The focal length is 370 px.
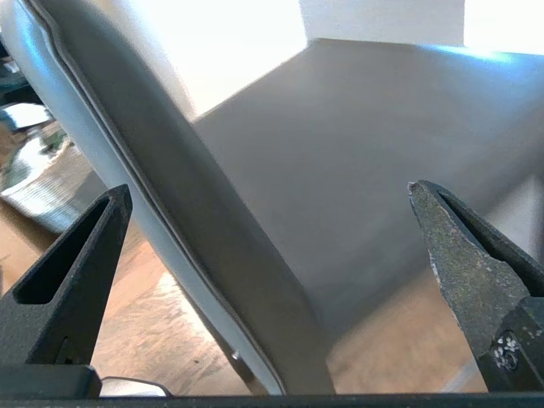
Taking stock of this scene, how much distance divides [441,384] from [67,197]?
1.18m

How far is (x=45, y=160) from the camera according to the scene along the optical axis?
1.19 meters

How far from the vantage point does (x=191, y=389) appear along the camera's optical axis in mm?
833

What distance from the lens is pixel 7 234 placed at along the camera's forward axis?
1139 millimetres

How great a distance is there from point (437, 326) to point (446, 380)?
0.359 feet

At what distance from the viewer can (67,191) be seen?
1.19m

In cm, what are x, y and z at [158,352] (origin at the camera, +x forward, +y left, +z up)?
(93.0, 29.8, -38.8)

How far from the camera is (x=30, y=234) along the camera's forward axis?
47.53 inches

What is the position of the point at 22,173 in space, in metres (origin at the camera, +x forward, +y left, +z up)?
(1.185, 0.857, 0.104)

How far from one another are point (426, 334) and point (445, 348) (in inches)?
1.62

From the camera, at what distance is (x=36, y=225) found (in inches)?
49.05

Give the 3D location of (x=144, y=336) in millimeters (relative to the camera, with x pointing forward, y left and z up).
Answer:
(981, 354, -367)

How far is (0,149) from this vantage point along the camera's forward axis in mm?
1257

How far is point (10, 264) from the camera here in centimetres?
118.8

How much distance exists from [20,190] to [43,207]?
0.09 metres
